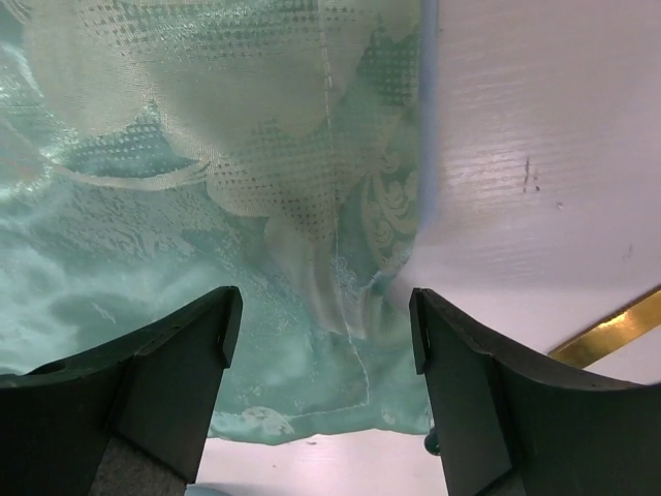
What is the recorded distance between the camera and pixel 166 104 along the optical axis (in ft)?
0.434

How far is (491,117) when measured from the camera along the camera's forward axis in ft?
0.422

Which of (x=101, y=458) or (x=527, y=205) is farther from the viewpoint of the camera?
(x=527, y=205)

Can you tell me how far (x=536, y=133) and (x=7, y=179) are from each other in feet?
0.634

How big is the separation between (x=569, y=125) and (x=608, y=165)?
0.022 m

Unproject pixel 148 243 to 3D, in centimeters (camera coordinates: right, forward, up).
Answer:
(-8.0, 16.8, 0.1)

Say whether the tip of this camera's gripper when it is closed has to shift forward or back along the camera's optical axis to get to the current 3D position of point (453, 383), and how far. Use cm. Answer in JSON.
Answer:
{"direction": "back", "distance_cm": 4.8}

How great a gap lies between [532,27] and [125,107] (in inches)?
5.06

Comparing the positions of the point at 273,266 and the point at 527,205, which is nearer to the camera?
the point at 527,205

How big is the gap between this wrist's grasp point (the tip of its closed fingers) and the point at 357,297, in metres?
0.028

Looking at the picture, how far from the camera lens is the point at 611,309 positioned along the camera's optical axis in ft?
0.563

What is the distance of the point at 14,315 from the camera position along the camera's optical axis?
20.2 centimetres

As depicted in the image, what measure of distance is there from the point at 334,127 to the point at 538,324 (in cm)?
12.7

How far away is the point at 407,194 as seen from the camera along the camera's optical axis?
0.145m

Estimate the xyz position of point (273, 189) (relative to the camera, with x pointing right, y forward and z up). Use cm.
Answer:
(-2.4, 14.7, 2.0)

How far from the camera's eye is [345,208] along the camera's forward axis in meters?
0.151

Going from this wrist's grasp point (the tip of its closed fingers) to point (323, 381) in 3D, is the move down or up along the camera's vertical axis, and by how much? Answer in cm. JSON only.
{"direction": "down", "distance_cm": 5.1}

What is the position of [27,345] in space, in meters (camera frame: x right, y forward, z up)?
(-0.168, 0.216, -0.054)

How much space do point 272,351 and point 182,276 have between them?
2.27 inches

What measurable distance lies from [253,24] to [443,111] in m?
0.063

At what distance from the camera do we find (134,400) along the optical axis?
0.262ft

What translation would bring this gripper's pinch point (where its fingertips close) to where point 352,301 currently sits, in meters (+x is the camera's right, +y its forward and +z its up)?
(0.011, 0.025, -0.005)

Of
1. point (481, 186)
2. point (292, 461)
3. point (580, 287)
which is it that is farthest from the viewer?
point (292, 461)

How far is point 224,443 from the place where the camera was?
273 millimetres

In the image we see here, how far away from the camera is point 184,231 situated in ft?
0.534

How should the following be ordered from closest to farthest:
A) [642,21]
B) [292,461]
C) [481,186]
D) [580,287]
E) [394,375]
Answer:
[642,21] < [481,186] < [580,287] < [394,375] < [292,461]
